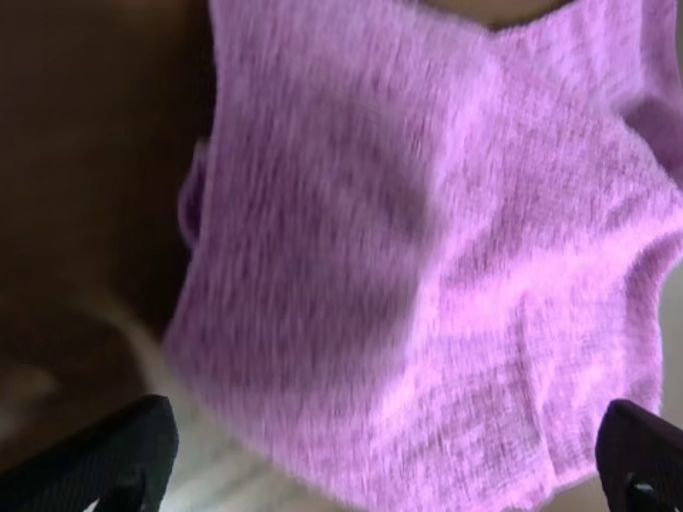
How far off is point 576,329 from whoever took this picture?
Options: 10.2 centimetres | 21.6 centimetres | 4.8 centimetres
21.6 centimetres
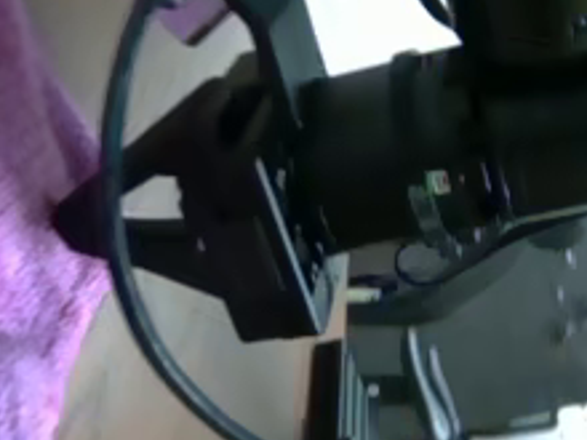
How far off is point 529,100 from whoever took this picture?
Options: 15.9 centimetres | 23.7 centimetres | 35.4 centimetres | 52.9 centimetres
23.7 centimetres
